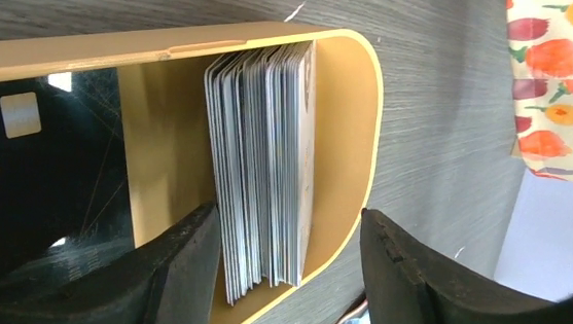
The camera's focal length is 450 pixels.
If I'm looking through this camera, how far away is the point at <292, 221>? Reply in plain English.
It's about 16.3cm away.

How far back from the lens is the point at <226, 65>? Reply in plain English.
Depth: 14.9cm.

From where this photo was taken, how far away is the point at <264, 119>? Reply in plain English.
14.8cm.

